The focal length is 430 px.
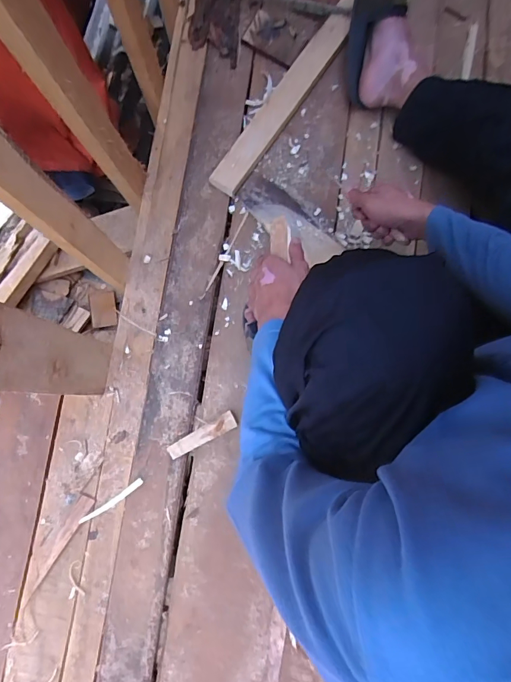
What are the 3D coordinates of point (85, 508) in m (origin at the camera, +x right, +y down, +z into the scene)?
(-0.289, 0.283, 0.728)

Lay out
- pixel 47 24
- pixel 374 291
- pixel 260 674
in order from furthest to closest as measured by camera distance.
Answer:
pixel 260 674 > pixel 47 24 > pixel 374 291

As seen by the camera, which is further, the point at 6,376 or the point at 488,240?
the point at 488,240

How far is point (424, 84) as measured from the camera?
0.701 metres

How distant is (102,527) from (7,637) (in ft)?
0.737

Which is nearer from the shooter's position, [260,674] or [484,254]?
[484,254]

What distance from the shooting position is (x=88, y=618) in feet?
2.341

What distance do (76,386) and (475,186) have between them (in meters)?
0.701

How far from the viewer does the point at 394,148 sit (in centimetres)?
77.8

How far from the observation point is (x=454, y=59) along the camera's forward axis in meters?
0.806

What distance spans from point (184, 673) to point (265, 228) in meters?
0.752

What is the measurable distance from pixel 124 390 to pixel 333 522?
614mm

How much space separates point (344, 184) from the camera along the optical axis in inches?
30.50

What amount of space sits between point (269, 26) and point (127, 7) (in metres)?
0.290

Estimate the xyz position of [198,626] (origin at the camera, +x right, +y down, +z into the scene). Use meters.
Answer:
(-0.093, 0.462, 0.704)

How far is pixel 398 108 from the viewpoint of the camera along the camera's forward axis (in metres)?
0.748

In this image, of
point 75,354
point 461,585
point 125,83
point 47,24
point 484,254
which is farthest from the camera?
point 125,83

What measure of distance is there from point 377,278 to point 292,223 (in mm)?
488

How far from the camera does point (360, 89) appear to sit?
29.73 inches

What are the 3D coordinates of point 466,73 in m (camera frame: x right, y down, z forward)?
(0.405, -0.514, 0.808)

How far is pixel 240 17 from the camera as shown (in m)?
0.788

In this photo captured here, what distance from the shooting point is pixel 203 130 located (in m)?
0.786

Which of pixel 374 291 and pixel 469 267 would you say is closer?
pixel 374 291
